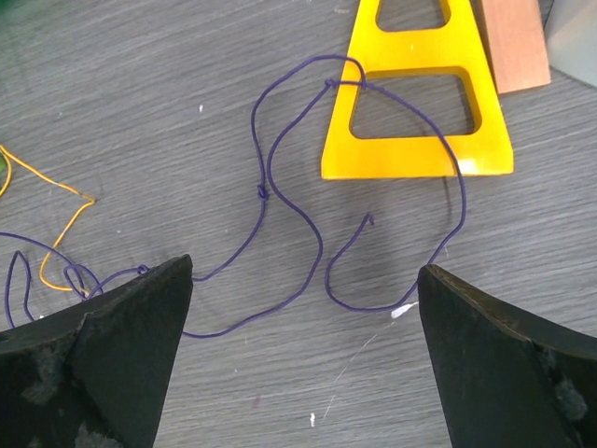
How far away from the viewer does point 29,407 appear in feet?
0.217

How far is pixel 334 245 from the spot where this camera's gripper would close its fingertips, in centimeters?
8.1

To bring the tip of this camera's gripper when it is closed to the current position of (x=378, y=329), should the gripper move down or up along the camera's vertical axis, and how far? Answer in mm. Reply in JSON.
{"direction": "down", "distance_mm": 42}

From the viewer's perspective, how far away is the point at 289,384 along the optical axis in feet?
0.782

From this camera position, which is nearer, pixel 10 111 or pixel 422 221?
pixel 422 221

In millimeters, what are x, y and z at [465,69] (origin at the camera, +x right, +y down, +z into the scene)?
(82, -76, 195)

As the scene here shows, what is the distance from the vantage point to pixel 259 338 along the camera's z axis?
0.240m

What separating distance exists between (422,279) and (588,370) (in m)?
0.087

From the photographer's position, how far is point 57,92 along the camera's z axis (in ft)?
0.835

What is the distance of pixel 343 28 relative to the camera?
22.0 cm

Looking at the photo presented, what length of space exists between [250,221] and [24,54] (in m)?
0.180

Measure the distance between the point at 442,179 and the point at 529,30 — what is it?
0.269ft

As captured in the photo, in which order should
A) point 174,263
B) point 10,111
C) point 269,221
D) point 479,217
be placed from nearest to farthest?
point 174,263 → point 479,217 → point 269,221 → point 10,111

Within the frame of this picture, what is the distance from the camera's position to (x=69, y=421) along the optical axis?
0.077 meters

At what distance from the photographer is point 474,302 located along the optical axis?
0.331 feet

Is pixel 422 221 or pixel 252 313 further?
pixel 252 313

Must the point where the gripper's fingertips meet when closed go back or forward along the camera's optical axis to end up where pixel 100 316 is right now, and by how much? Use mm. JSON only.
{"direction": "back", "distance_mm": 58}

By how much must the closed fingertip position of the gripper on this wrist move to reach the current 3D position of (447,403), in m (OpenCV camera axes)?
(0.042, 0.036, -0.032)

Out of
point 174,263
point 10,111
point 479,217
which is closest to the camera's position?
point 174,263

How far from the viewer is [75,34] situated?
0.250 meters

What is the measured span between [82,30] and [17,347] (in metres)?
0.242

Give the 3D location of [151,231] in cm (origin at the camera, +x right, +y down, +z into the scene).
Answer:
(-8.9, 0.4, 24.8)

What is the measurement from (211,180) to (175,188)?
2.3 cm

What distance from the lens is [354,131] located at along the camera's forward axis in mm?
222

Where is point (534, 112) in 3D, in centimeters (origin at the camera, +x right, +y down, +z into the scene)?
(12.2, -5.8, 20.4)

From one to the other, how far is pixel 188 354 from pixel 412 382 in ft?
0.441

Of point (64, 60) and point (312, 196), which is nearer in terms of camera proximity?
point (312, 196)
